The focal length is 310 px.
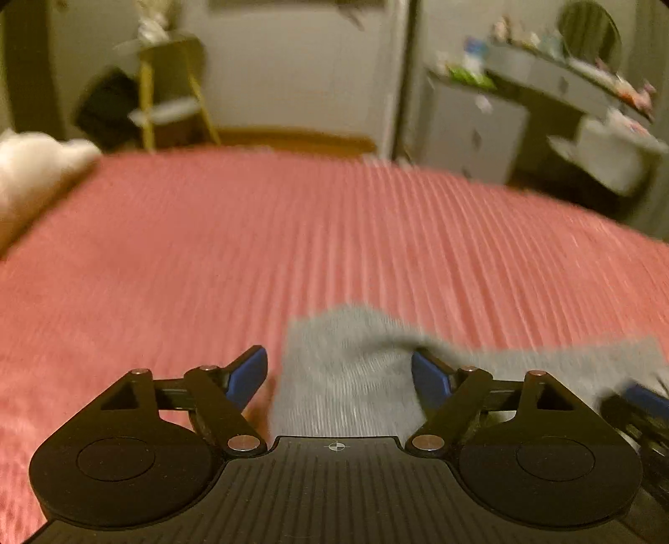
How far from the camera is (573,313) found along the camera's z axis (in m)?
0.230

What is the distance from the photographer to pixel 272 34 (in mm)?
1419

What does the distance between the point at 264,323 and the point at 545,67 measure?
146.8 cm

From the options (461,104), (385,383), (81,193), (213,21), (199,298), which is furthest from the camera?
(213,21)

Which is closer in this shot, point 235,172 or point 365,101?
point 235,172

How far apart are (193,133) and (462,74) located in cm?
163.1

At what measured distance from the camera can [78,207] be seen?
0.280 metres

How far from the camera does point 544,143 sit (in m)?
1.152

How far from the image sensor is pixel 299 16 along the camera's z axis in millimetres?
1331

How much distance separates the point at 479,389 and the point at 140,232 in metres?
0.294

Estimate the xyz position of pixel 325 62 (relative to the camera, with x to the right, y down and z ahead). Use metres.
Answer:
(-0.076, -1.230, 1.521)

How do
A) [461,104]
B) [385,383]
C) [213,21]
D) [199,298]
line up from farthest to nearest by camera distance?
[213,21] > [461,104] > [199,298] > [385,383]

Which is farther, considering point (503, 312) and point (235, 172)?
point (235, 172)

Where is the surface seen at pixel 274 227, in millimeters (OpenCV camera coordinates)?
(-57, -43, 272)

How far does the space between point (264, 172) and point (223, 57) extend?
71.87 inches

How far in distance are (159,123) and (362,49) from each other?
48.76 inches

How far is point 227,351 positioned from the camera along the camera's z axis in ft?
0.577

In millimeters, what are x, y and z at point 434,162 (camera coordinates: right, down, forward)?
(429, -503, 1303)

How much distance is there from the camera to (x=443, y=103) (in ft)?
3.641

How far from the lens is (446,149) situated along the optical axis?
1.248 m

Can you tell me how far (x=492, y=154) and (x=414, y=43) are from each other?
0.629 metres

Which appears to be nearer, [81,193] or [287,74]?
[81,193]

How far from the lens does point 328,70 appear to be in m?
1.550
